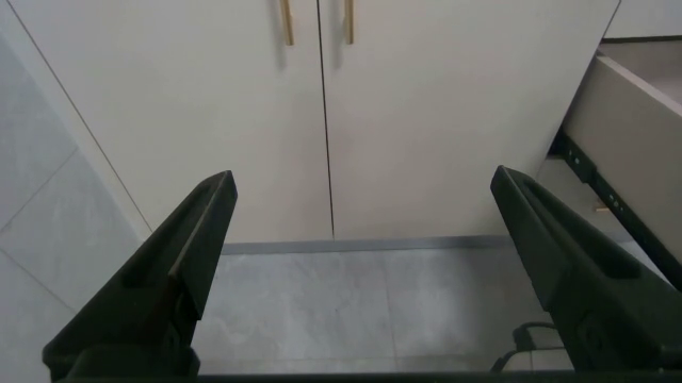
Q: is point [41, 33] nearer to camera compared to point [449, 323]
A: yes
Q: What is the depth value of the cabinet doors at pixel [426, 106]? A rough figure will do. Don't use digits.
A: twenty-two inches
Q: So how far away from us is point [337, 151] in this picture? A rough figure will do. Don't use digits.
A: twenty-four inches
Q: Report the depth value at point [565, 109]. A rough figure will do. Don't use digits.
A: twenty-two inches
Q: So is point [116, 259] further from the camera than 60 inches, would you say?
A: no
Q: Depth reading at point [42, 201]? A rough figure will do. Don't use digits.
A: twenty-one inches
